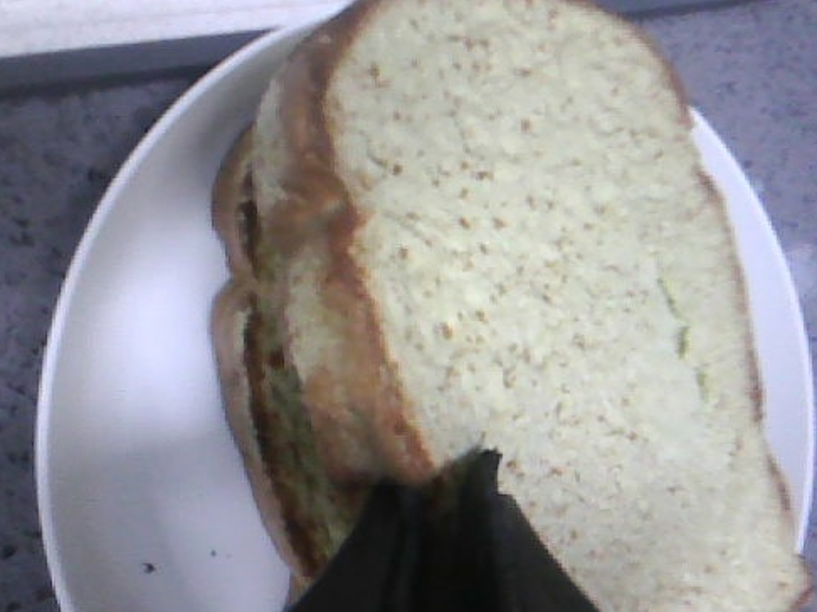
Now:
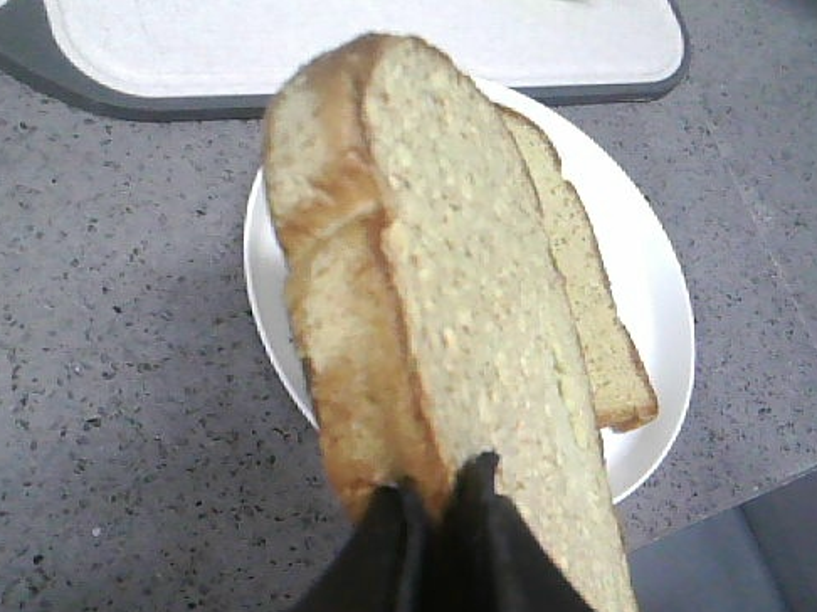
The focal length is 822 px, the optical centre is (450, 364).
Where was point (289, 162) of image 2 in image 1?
moved
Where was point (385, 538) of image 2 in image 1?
on the gripper
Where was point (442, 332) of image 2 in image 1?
moved
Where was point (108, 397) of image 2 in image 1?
out of view
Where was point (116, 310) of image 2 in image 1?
out of view
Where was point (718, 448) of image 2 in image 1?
hidden
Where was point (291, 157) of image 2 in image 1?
moved
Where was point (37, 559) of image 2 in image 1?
out of view
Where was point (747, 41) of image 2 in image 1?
out of view
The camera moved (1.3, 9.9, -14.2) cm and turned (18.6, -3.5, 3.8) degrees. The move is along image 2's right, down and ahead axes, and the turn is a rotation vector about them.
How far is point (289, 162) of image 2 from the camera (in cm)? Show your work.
In image 1: it moved, so can't triangulate
Depth ≈ 13.0 cm
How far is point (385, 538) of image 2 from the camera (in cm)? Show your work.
In image 1: it moves with the camera, so can't triangulate
Depth ≈ 10.5 cm
